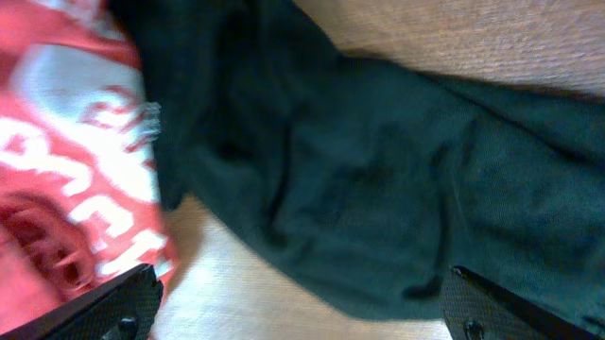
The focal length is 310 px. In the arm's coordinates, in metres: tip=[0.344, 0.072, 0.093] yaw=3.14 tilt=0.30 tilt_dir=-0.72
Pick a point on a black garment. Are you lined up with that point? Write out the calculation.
Black garment: pixel (385, 174)
Where the gripper would land: (335, 193)
Offset right in the image ≈ 0.028 m
Offset up in the image ≈ 0.012 m
Image right, in the arm's axes = (cos(yaw), sin(yaw)) = (cos(3.14), sin(3.14)) = (-1.000, 0.002)
Image up, in the arm's axes = (-sin(yaw), cos(yaw)) = (-0.002, -1.000)
Move = offset right × image right + offset up × image up = 0.028 × (-1.000, 0.002) + 0.012 × (-0.002, -1.000) = (-0.028, -0.012) m
New position = tip + move = (0.344, 0.072) + (-0.028, -0.012) = (0.316, 0.060) m
Length of the move = √((-0.028)² + (-0.012)²) = 0.030 m
Lined up (within 0.02 m)? 0.030 ≥ 0.02, so no
